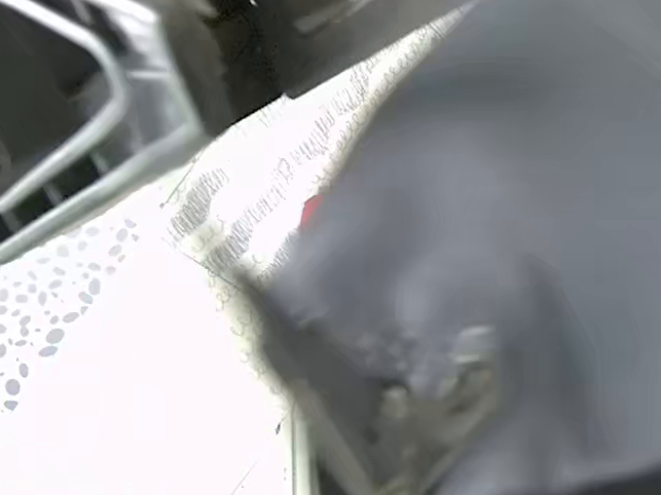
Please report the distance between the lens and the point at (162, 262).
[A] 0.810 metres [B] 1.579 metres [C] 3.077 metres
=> A
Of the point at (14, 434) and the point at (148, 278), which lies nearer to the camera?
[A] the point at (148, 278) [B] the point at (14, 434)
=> B
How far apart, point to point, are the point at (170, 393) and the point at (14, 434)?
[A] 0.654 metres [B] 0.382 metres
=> B
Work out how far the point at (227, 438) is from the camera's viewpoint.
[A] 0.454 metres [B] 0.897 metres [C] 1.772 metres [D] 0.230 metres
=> B
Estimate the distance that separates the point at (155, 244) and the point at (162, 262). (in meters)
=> 0.020 metres
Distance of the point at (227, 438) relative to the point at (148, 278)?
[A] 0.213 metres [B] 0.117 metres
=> A
